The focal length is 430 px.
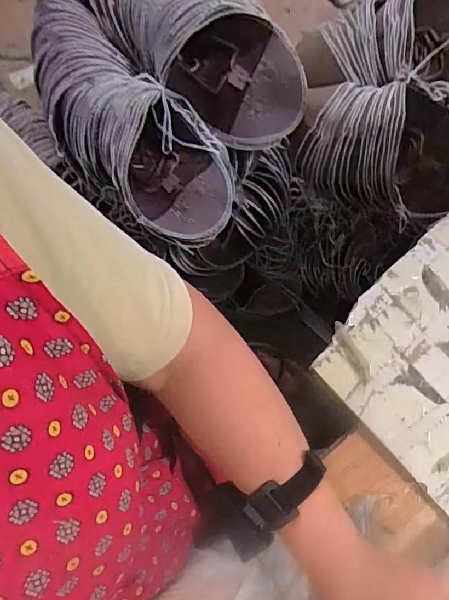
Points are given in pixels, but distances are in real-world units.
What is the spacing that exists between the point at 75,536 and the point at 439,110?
0.83 metres

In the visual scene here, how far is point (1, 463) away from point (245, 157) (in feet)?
2.36

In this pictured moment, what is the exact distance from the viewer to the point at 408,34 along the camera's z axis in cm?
75.6

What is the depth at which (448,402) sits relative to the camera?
36.4 centimetres

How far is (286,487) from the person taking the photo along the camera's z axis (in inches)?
12.19

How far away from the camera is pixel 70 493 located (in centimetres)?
20.6

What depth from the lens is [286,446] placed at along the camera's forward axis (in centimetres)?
31.5

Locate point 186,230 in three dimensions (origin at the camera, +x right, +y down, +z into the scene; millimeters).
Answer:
(-56, -97, 759)

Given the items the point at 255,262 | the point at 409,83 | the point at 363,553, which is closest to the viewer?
the point at 363,553

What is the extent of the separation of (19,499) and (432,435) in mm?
331

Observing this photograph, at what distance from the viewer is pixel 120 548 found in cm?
23.0

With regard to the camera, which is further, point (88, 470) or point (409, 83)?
point (409, 83)

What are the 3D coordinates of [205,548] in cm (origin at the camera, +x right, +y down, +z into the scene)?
(-2.0, 23.1, 36.0)

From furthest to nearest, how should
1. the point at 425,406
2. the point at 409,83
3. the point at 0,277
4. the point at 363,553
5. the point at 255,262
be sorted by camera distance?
the point at 255,262, the point at 409,83, the point at 425,406, the point at 363,553, the point at 0,277

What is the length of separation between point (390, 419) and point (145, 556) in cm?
24.7

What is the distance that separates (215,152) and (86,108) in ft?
0.66

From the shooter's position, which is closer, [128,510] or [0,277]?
[0,277]

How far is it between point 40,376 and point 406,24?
0.79 m

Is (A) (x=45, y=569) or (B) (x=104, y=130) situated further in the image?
(B) (x=104, y=130)

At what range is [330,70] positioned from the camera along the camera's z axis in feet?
2.64

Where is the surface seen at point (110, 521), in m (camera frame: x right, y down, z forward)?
(-0.063, 0.122, 0.221)

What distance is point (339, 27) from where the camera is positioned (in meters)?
0.77

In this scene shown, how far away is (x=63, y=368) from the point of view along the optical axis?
222 millimetres
